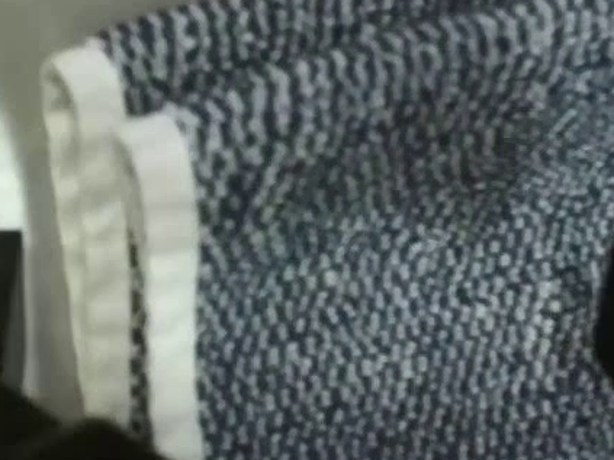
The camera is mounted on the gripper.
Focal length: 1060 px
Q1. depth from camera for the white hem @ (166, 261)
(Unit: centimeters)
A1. Around 14.2 cm.

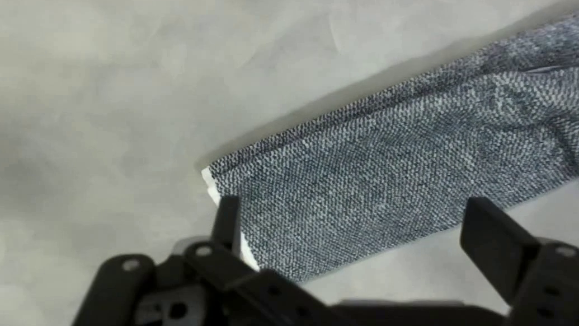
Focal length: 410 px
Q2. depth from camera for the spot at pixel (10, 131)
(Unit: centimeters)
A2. Around 31.2 cm.

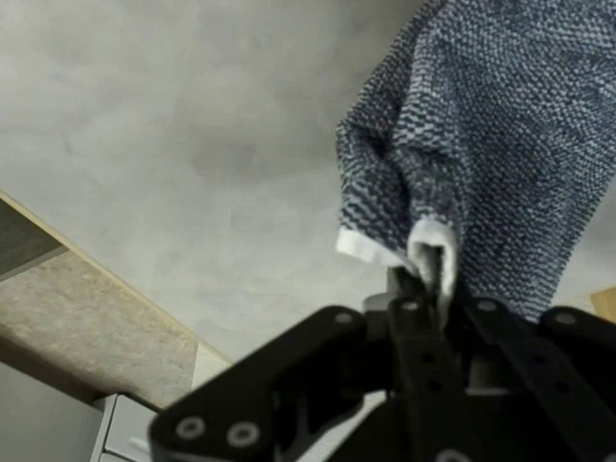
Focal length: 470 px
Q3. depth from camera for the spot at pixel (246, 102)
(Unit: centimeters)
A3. Around 30.1 cm.

